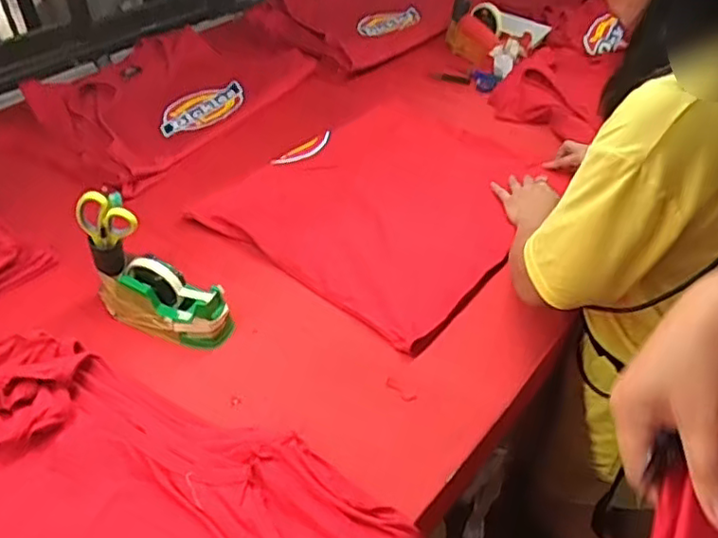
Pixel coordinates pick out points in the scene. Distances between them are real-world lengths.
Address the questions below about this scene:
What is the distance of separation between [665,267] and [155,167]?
81.6 centimetres

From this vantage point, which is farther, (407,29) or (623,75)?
(407,29)

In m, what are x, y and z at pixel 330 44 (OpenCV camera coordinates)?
(-0.063, -0.489, 1.377)

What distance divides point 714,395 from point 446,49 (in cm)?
118.0

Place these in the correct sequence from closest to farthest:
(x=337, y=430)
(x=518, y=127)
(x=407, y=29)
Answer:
(x=337, y=430), (x=518, y=127), (x=407, y=29)

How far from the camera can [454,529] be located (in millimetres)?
1220

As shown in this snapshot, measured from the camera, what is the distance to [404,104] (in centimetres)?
135.2

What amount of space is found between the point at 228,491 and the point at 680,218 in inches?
20.65

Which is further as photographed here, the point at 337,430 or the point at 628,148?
the point at 337,430

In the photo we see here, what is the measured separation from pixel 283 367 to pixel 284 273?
0.166 m

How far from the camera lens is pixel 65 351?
76.1 centimetres

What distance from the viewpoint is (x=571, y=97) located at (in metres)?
1.221

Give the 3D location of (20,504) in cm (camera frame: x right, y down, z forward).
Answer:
(-34.9, 24.2, 65.2)

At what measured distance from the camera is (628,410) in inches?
16.01

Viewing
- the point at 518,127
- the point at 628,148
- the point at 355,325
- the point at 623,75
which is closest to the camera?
the point at 628,148

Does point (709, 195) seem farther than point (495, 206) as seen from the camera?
No

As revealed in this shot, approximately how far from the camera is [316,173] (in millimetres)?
1103

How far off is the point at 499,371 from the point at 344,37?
891 millimetres

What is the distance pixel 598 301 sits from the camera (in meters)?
0.709

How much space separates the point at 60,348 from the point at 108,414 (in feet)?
0.367

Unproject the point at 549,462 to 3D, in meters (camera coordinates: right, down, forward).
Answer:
(0.304, 0.308, 1.009)

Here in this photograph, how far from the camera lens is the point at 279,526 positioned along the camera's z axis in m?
0.630

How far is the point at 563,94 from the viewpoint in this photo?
1.224 meters
